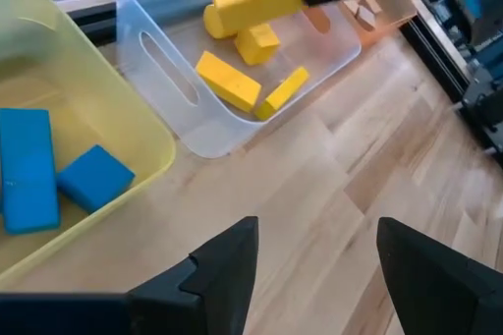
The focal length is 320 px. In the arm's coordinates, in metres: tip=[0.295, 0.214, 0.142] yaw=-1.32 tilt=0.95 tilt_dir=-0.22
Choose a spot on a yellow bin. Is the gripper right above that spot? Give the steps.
Yellow bin: pixel (44, 71)
Going straight down, the gripper lands at: (193, 288)
Error right in the image ~ -0.126 m
Error up in the image ~ 0.132 m
Image right, in the arm's axes = (cos(yaw), sin(yaw)) = (cos(-1.32), sin(-1.32)) = (0.248, -0.969)
Image up, in the arm's axes = (-sin(yaw), cos(yaw)) = (0.969, 0.248)
Move = error right * image right + error up * image up = -0.126 * (0.248, -0.969) + 0.132 * (0.969, 0.248) = (0.097, 0.155) m
New position = tip + move = (0.295, 0.214) + (0.097, 0.155) = (0.392, 0.369) m
Length of the move = sqrt(0.097**2 + 0.155**2) = 0.183 m
Lined up (within 0.02 m)? 0.183 >= 0.02, so no
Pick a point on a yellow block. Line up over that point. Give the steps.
Yellow block: pixel (232, 85)
Going straight down, the gripper lands at: (193, 288)
Error right in the image ~ 0.004 m
Error up in the image ~ 0.172 m
Image right, in the arm's axes = (cos(yaw), sin(yaw)) = (cos(-1.32), sin(-1.32)) = (0.248, -0.969)
Image up, in the arm's axes = (-sin(yaw), cos(yaw)) = (0.969, 0.248)
Move = error right * image right + error up * image up = 0.004 * (0.248, -0.969) + 0.172 * (0.969, 0.248) = (0.168, 0.039) m
New position = tip + move = (0.295, 0.214) + (0.168, 0.039) = (0.463, 0.253) m
Length of the move = sqrt(0.168**2 + 0.039**2) = 0.172 m
Lined up to begin with (within 0.02 m)? 0.172 >= 0.02, so no
